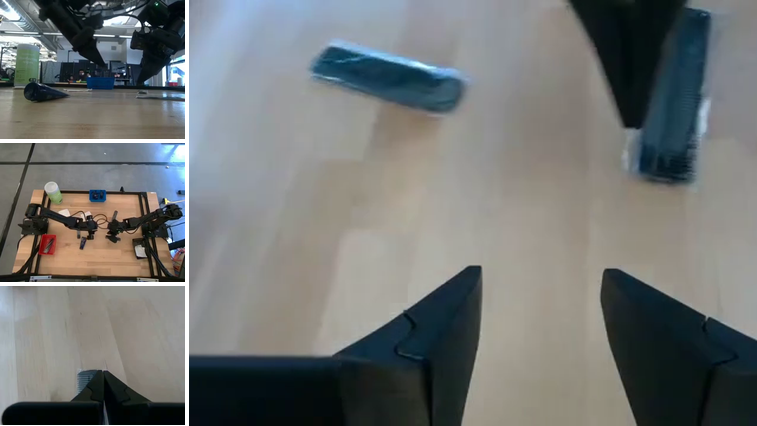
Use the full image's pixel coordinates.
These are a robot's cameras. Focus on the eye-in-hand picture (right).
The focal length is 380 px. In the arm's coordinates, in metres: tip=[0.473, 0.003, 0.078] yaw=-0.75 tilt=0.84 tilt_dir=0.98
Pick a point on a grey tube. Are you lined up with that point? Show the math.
Grey tube: at (671, 96)
Going straight down, the gripper lands at: (558, 334)
Gap right in the picture ≈ 0.074 m
Gap up in the picture ≈ 0.128 m
Picture right, in the arm's axes = (cos(yaw), sin(yaw)) = (cos(-0.75), sin(-0.75)) = (0.732, -0.682)
Picture up, in the arm's axes = (-sin(yaw), cos(yaw)) = (0.682, 0.732)
Move = gap right × picture right + gap up × picture up = 0.074 × (0.732, -0.682) + 0.128 × (0.682, 0.732) = (0.141, 0.043) m
Target = tip + move = (0.473, 0.003) + (0.141, 0.043) = (0.614, 0.046) m
Length of the move = √(0.141² + 0.043²) = 0.147 m
Lined up (within 0.02 m)? 0.147 ≥ 0.02, so no
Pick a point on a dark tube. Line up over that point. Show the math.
Dark tube: at (387, 79)
Going straight down, the gripper lands at: (558, 334)
Gap right in the picture ≈ -0.106 m
Gap up in the picture ≈ 0.174 m
Picture right, in the arm's axes = (cos(yaw), sin(yaw)) = (cos(-0.75), sin(-0.75)) = (0.732, -0.682)
Picture up, in the arm's axes = (-sin(yaw), cos(yaw)) = (0.682, 0.732)
Move = gap right × picture right + gap up × picture up = -0.106 × (0.732, -0.682) + 0.174 × (0.682, 0.732) = (0.041, 0.200) m
Target = tip + move = (0.473, 0.003) + (0.041, 0.200) = (0.514, 0.203) m
Length of the move = √(0.041² + 0.200²) = 0.204 m
Lined up before moving (within 0.02 m)? 0.204 ≥ 0.02, so no
